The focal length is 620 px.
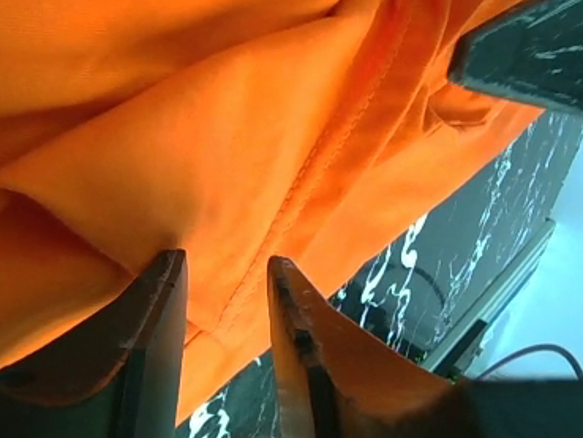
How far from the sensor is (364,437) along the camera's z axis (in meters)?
0.048

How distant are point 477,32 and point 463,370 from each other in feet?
1.920

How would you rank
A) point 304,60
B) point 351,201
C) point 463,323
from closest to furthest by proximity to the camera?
point 304,60 < point 351,201 < point 463,323

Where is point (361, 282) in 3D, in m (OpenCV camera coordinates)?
(0.036, 0.033, 0.333)

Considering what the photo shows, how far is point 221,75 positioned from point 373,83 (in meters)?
0.070

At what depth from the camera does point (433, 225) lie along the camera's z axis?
392 millimetres

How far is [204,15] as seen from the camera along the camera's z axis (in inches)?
5.50

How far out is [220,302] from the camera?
17.5 centimetres

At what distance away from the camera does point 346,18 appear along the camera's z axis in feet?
0.562

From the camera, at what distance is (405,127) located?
22.2 cm

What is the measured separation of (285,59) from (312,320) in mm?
76

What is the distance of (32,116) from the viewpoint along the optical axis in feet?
0.364

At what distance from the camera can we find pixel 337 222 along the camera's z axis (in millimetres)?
232

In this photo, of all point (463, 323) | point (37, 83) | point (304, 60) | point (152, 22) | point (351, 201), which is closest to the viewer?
point (37, 83)

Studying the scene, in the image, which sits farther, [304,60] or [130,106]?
[304,60]

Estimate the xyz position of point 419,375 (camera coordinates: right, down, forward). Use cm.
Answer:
(1.6, 1.9, 7.9)

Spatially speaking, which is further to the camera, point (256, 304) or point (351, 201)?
point (351, 201)

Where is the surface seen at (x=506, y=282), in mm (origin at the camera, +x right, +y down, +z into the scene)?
(239, 70, 718)

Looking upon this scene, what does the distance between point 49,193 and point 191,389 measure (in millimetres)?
102

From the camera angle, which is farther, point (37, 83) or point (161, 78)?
point (161, 78)

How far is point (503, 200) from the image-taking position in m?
0.515

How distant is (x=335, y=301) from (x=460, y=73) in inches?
6.87

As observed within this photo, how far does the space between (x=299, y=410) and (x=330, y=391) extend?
0.062ft
